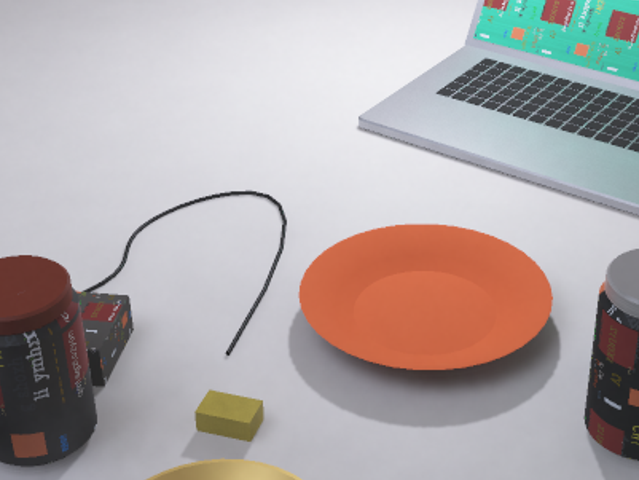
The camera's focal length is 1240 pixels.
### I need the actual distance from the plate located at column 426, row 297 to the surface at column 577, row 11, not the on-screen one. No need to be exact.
51 centimetres

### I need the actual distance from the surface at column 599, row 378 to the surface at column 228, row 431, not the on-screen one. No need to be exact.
27 centimetres

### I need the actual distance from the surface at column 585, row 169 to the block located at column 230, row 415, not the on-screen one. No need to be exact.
49 centimetres

